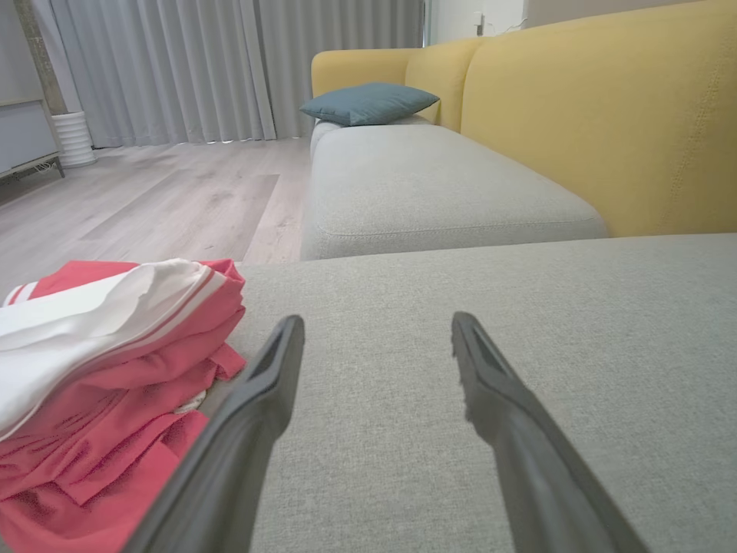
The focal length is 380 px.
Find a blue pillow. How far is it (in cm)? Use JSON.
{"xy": [377, 102], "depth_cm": 160.9}
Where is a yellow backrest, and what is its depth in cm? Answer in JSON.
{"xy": [670, 106], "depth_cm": 58.0}
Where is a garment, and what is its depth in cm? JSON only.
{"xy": [77, 471], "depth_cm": 19.4}
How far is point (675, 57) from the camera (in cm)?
56.9
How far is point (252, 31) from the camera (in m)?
3.097
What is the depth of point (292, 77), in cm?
332.9
